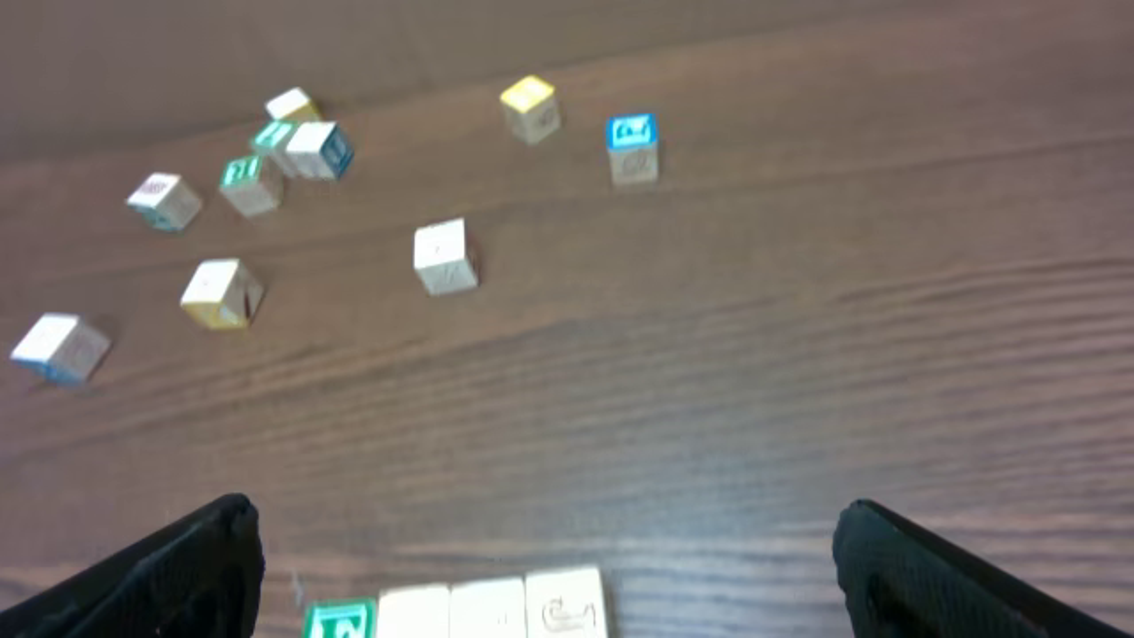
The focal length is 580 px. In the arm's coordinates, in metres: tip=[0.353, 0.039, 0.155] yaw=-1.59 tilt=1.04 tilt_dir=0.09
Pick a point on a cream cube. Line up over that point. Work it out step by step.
Cream cube: at (61, 348)
Going straight down, the gripper lands at: (635, 636)
Error right in the picture ~ -0.341 m
Error up in the picture ~ 0.154 m
Picture right, in the arm's axes = (cos(yaw), sin(yaw)) = (cos(-1.59), sin(-1.59)) = (-0.019, -1.000)
Picture up, in the arm's axes = (-sin(yaw), cos(yaw)) = (1.000, -0.019)
Move = error right * picture right + error up * picture up = -0.341 * (-0.019, -1.000) + 0.154 * (1.000, -0.019) = (0.160, 0.338) m
Goal = tip + move = (0.353, 0.039) + (0.160, 0.338) = (0.513, 0.377) m
Length of the move = sqrt(0.160**2 + 0.338**2) = 0.374 m
Lined up already (within 0.02 m)? 0.374 >= 0.02, so no
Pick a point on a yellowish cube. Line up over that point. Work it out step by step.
Yellowish cube: at (528, 103)
Going straight down, the gripper lands at: (635, 636)
Error right in the picture ~ -0.051 m
Error up in the picture ~ 0.321 m
Picture right, in the arm's axes = (cos(yaw), sin(yaw)) = (cos(-1.59), sin(-1.59)) = (-0.019, -1.000)
Picture up, in the arm's axes = (-sin(yaw), cos(yaw)) = (1.000, -0.019)
Move = error right * picture right + error up * picture up = -0.051 * (-0.019, -1.000) + 0.321 * (1.000, -0.019) = (0.322, 0.045) m
Goal = tip + move = (0.353, 0.039) + (0.322, 0.045) = (0.675, 0.084) m
Length of the move = sqrt(0.322**2 + 0.045**2) = 0.325 m
Lined up already (within 0.02 m)? 0.325 >= 0.02, so no
